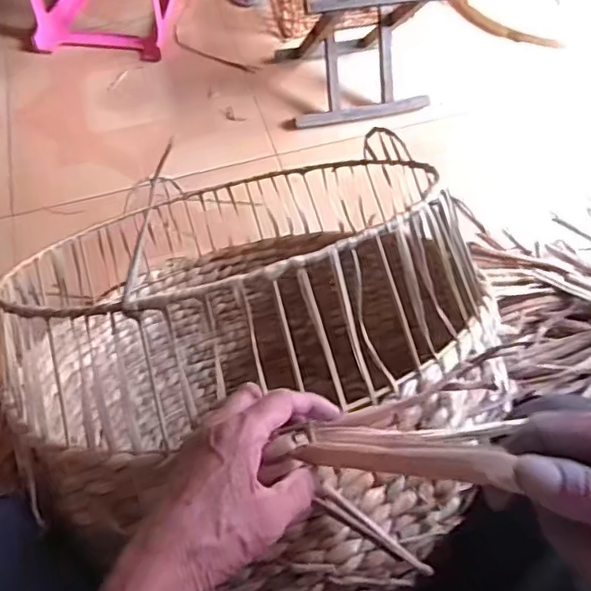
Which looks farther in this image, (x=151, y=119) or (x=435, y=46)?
(x=435, y=46)

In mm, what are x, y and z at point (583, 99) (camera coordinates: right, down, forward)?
(719, -500, 1471)

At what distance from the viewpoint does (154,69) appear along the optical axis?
4.327 ft

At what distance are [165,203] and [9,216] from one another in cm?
50.2

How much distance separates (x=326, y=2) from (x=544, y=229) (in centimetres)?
60.9

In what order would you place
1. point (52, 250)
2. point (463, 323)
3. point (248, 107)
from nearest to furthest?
1. point (463, 323)
2. point (52, 250)
3. point (248, 107)

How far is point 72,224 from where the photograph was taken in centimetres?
105.0

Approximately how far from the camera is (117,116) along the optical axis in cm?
126.5

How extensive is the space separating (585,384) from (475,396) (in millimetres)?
489

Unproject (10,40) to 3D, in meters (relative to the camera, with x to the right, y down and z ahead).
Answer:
(-0.763, -0.685, 1.365)

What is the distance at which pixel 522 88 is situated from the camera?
1537 millimetres

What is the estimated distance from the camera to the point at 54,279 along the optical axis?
2.291 ft

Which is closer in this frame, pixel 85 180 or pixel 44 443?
pixel 44 443

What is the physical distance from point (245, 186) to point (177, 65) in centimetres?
66.5

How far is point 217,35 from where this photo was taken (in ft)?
4.578

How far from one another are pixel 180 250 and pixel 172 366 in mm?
187

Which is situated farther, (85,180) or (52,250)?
(85,180)

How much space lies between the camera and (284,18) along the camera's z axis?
1.394 m

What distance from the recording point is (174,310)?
2.926 feet

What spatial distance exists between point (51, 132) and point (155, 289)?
62.8 cm

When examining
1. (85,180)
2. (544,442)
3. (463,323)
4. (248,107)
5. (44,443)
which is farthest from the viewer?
(248,107)

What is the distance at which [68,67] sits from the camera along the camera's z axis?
1332mm

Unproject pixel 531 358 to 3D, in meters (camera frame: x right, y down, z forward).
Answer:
(0.368, 0.095, 0.950)
